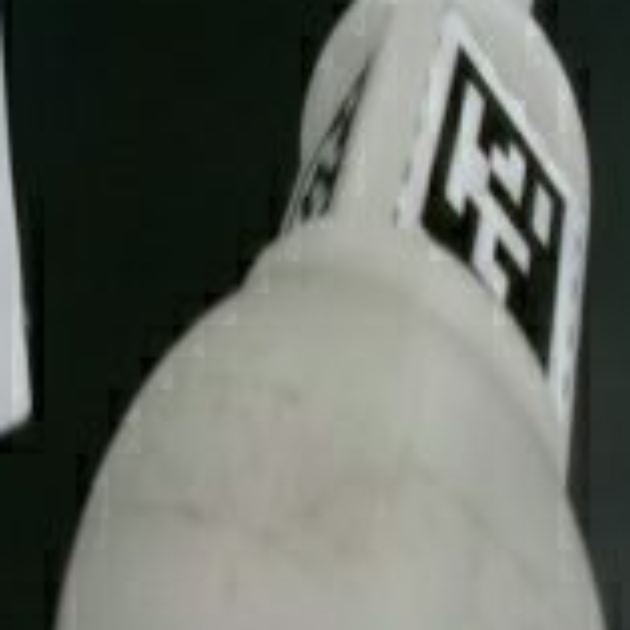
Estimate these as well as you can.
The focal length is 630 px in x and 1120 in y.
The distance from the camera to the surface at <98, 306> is 151 mm.
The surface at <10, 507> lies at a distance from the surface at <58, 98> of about 67 mm.
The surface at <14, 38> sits 177 mm from the camera.
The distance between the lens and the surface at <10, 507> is 135 mm.
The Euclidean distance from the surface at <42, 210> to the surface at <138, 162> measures 25 mm.
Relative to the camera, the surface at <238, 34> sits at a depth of 178 mm.
